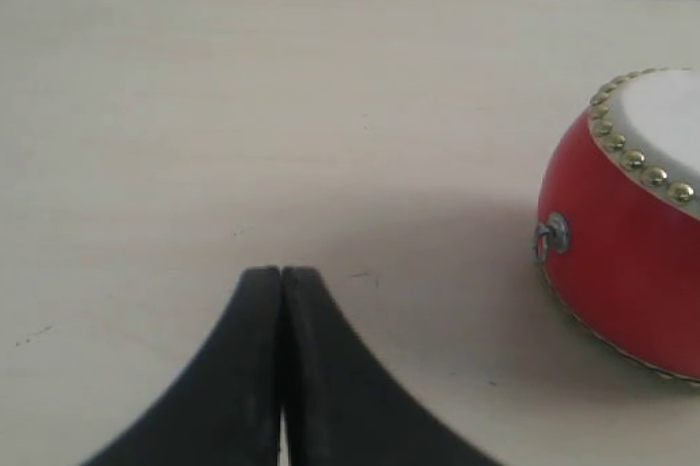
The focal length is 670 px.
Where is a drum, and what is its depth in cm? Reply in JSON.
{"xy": [638, 230], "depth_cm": 27.6}
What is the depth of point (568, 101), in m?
0.509
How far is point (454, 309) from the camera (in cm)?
34.1
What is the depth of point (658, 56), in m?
0.574
